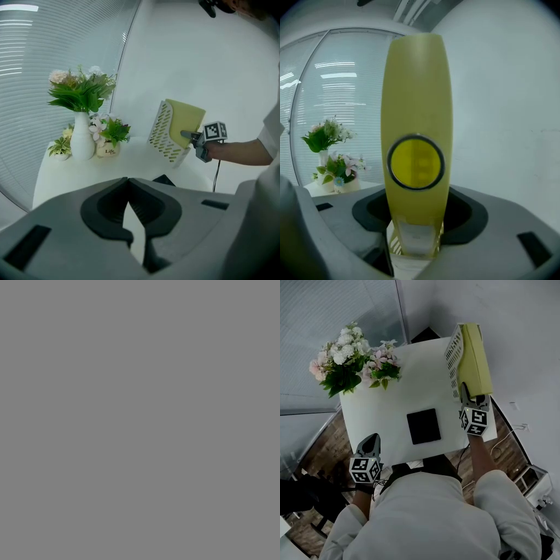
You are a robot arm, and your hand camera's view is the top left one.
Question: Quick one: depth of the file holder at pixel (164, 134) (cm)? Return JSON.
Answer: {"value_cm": 48.9}

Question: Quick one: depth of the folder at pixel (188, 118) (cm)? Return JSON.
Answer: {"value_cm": 38.1}

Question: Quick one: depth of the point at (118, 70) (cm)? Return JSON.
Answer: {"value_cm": 60.6}

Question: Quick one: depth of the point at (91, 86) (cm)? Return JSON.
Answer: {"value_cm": 19.8}

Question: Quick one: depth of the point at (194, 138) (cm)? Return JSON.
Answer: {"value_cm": 34.9}

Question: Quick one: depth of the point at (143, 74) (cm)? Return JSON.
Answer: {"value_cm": 78.9}

